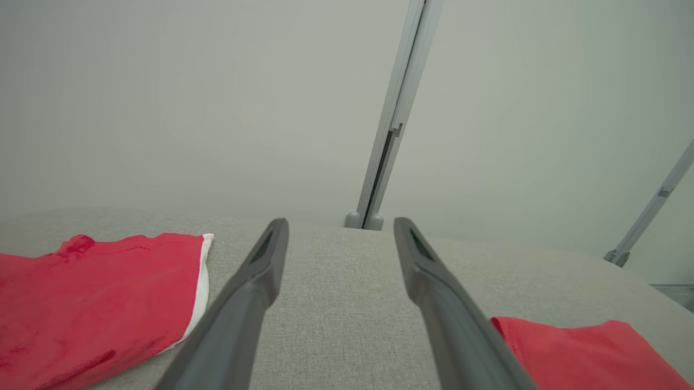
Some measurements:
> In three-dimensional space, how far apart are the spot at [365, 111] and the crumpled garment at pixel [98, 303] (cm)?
The distance is about 58.2 centimeters.
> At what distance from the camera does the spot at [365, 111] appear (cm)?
That's 63.6 centimeters.
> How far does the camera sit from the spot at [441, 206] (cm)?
Roughly 79.2 centimeters from the viewpoint.
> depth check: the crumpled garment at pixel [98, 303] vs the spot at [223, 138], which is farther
Farther: the spot at [223, 138]
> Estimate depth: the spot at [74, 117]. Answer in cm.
Close to 54.1 centimeters.
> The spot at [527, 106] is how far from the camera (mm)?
Roughly 683 millimeters from the viewpoint.
